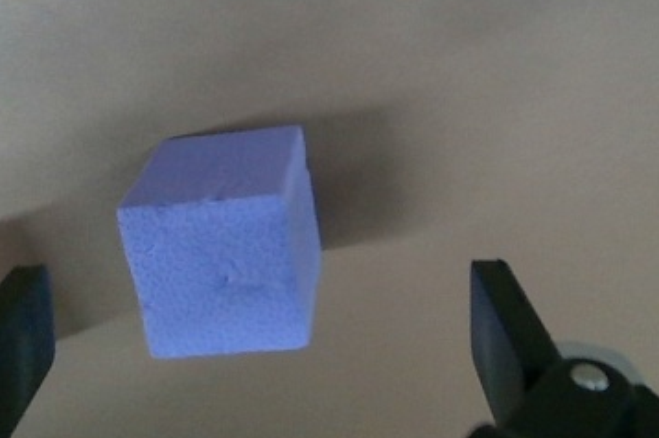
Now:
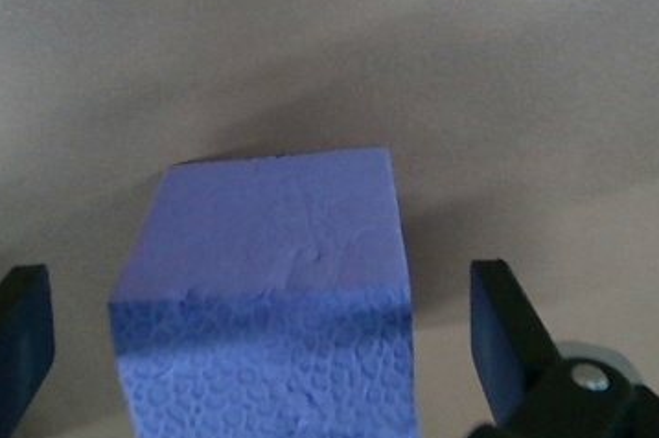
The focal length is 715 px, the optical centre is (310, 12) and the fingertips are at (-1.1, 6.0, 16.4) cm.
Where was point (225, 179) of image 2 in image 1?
[198, 145]
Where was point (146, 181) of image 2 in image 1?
[149, 149]
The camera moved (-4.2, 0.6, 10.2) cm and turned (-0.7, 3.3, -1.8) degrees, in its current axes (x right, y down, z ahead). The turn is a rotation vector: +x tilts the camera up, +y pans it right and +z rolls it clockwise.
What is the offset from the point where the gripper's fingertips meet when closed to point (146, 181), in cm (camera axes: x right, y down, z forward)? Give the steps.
Same point in image 1: (149, 149)
Lens distortion: small
With the camera's turn undone = (149, 149) rotated by (0.7, -3.3, 1.8) degrees = (101, 136)
Shift in x = 101 - 146 = -45 px
Pixels from centre = 101 - 310 = -209 px
Depth = (focal length * move right - pixels from centre * move ahead) / shift = (715 * (-4.2) - (-209) * 10.2) / (-45) = (-3003 - (-2131.8)) / (-45) = -871.2 / (-45) = 19.4 cm
Right of the camera = (x - centre x) * depth / focal length = (146 - 310) * 19.4 / 715 = -4.4 cm
Down from the camera = (y - centre y) * depth / focal length = (181 - 12) * 19.4 / 715 = 4.6 cm
From the fingertips = (right, down, depth) - fingertips = (-4.4, 4.6, 19.4) - (-1.1, 6.0, 16.4) = (-3.3, -1.4, 3.0) cm
Would closing now pinch that exact spot? no
